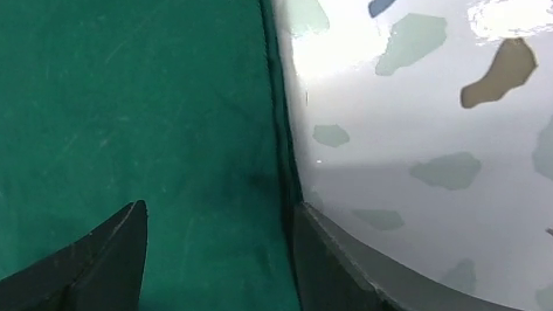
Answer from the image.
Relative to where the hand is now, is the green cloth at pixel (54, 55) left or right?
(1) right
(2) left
(2)

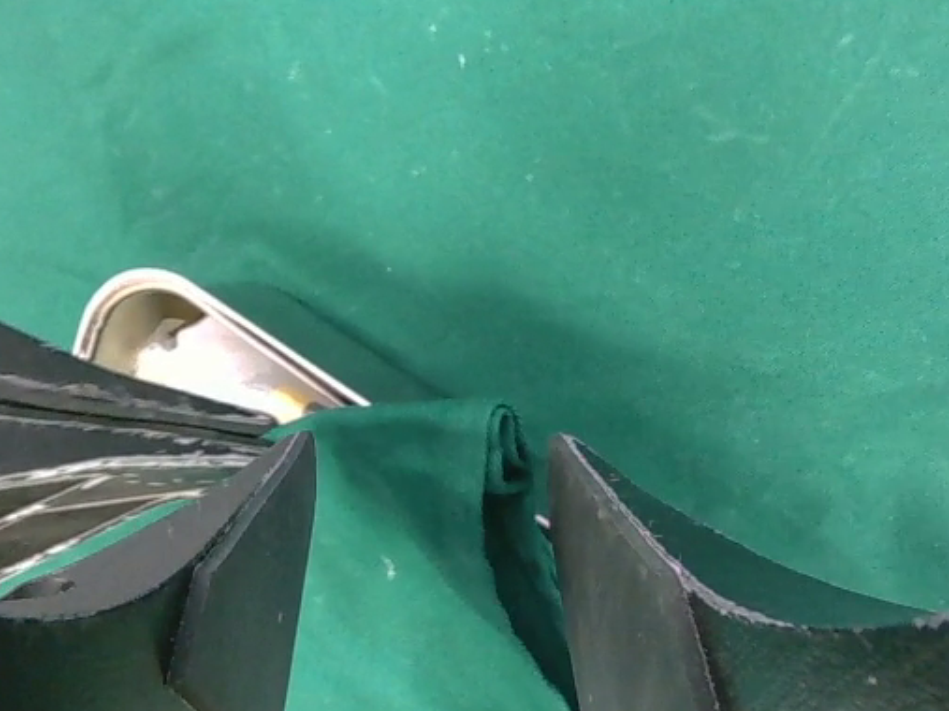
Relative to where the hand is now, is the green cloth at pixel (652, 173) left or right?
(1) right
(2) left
(1)

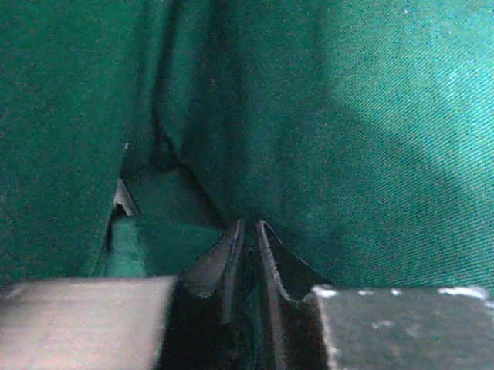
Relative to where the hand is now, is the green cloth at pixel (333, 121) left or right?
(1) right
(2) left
(1)

